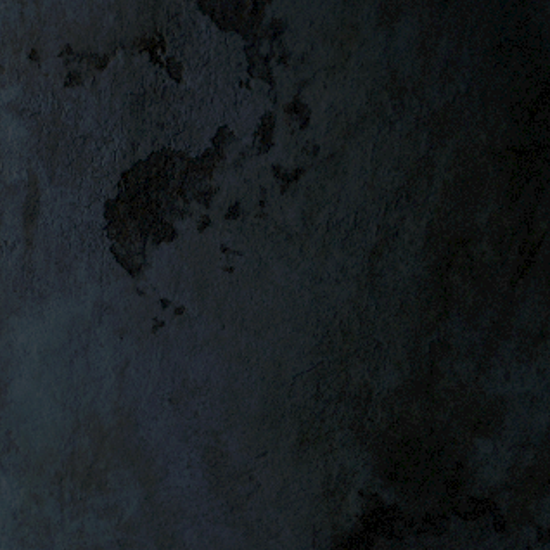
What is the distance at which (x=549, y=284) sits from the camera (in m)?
0.95

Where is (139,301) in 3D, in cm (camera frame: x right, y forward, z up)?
(-26, 101, -5)

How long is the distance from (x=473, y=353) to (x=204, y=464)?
522 mm

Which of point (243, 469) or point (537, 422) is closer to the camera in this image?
point (537, 422)

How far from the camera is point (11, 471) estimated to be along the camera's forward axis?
3.61ft

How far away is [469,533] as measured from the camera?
3.34 feet

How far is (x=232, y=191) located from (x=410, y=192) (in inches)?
11.1

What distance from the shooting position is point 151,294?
101cm

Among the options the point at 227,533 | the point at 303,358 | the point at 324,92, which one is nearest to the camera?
the point at 324,92

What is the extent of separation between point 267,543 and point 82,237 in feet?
2.31

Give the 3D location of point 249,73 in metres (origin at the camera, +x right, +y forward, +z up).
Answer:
(-0.05, 0.94, 0.31)

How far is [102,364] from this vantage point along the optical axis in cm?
104

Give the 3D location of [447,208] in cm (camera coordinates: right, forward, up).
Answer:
(26, 94, 9)

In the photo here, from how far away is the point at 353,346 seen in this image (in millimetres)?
988

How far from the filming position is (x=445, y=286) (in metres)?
0.96

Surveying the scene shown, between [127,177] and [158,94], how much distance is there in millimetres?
143

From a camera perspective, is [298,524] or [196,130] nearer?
[196,130]

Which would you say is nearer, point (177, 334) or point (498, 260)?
point (498, 260)

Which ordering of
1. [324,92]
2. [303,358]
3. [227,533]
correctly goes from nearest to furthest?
[324,92], [303,358], [227,533]

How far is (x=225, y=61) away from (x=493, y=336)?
2.02 feet

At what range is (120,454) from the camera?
1.07m

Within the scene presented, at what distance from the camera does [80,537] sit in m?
1.11

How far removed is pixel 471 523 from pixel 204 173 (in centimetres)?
78
